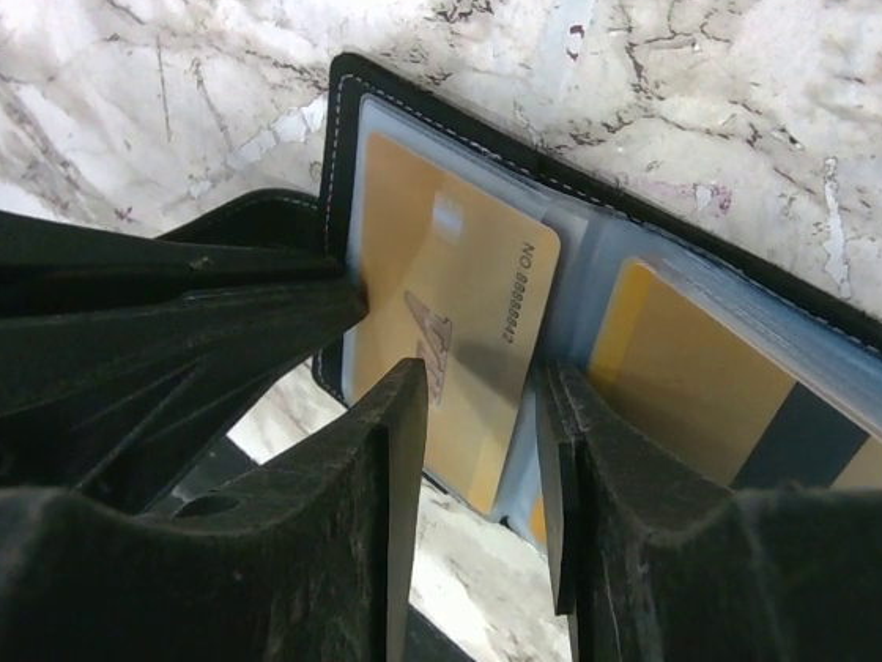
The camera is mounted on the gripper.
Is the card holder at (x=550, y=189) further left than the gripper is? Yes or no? no
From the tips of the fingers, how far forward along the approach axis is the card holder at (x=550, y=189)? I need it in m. 0.017m
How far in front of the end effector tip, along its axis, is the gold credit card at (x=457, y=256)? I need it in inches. 0.7in
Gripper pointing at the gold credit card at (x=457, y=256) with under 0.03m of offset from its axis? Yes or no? yes
